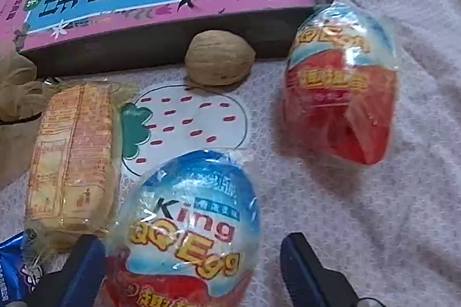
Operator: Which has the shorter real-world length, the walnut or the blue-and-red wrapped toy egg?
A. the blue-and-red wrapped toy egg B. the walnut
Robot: B
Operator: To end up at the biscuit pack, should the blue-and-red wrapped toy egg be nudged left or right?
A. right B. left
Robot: B
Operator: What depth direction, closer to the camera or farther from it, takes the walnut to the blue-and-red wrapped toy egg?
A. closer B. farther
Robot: A
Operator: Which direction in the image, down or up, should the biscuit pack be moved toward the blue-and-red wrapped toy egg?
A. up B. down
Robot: B
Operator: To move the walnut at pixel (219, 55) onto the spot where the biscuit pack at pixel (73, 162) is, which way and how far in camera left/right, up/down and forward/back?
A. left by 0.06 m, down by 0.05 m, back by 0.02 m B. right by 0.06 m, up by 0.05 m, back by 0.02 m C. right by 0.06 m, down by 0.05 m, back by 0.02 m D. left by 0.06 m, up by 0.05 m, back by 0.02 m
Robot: A
